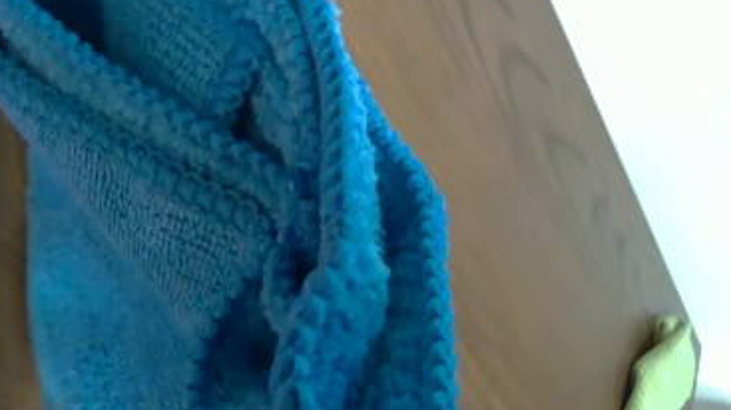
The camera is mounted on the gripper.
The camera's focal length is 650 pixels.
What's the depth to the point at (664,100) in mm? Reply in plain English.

The camera depth at the point at (664,100) is 701 millimeters.

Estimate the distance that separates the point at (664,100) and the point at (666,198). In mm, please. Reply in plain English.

Straight-line distance, the point at (664,100) to the point at (666,198): 181 millimeters.

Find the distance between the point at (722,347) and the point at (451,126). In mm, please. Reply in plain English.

The real-world distance between the point at (722,347) and the point at (451,126) is approximately 912 millimeters.

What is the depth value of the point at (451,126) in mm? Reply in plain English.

Measured from the camera, the point at (451,126) is 458 millimeters away.

